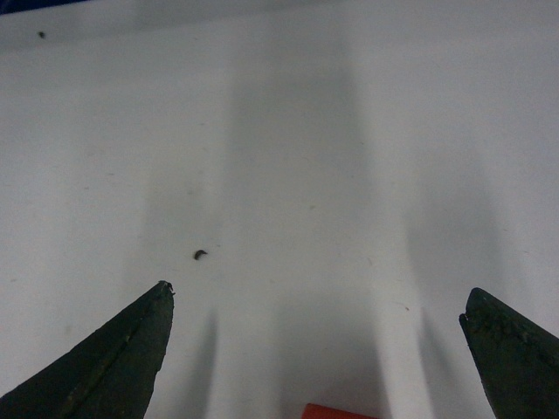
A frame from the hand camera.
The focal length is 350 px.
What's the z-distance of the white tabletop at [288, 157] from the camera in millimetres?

Roughly 176 mm.

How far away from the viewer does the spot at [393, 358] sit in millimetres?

Roughly 141 mm from the viewpoint.

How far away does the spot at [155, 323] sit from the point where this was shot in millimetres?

Maybe 86 mm.

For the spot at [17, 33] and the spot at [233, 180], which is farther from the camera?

The spot at [17, 33] sits farther back.

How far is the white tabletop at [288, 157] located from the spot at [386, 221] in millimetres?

Best guess: 57 mm.

